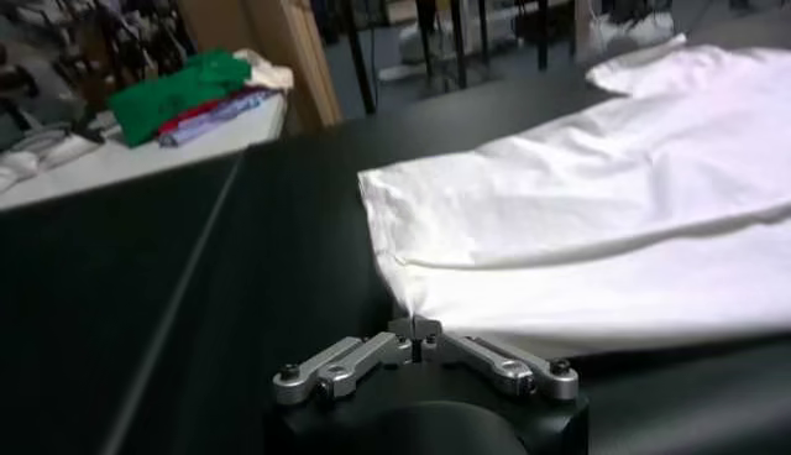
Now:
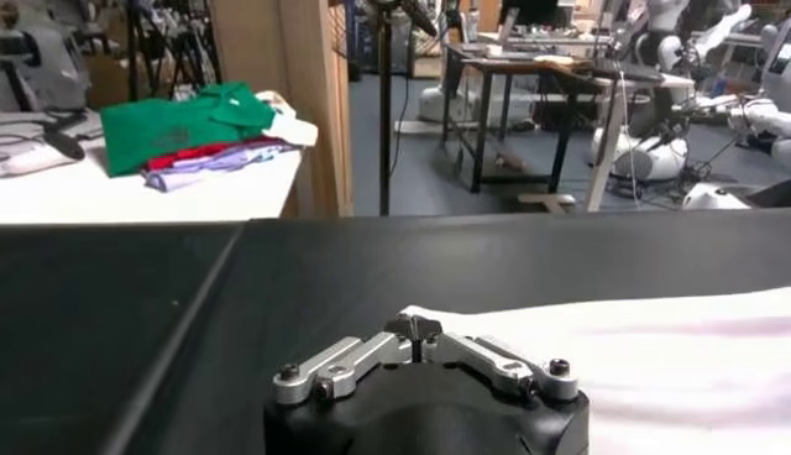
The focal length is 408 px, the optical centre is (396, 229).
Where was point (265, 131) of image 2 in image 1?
[246, 81]
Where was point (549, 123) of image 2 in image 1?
[532, 32]
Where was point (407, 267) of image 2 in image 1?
[375, 143]
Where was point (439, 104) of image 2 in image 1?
[418, 42]
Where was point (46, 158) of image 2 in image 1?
[77, 147]
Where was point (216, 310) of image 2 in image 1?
[236, 200]
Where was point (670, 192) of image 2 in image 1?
hidden
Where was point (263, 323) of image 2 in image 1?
[272, 198]
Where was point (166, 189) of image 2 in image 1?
[177, 144]
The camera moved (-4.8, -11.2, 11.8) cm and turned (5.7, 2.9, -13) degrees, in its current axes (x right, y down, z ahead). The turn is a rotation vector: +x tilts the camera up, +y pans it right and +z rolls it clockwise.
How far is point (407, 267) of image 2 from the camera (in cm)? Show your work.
In image 1: (375, 143)
Lens distortion: small
With the camera's turn undone = (375, 143) rotated by (-5.7, -2.9, 13) degrees = (370, 179)
Shift in y = 179 − 267 = -88 px
Pixels from centre = 179 − 229 = -50 px
Depth = (focal length × move down − pixels from centre × move ahead) / shift = (408 × (-11.2) − (-50) × 11.8) / (-88) = (-4569.6 − (-590)) / (-88) = -3979.6 / (-88) = 45.2 cm
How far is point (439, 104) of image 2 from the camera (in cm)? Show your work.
In image 1: (418, 42)
Lens distortion: small
With the camera's turn undone = (418, 42) rotated by (-5.7, -2.9, 13) degrees = (432, 96)
Shift in y = 96 − 104 = -8 px, too small to triangulate
Depth ≈ 377.1 cm
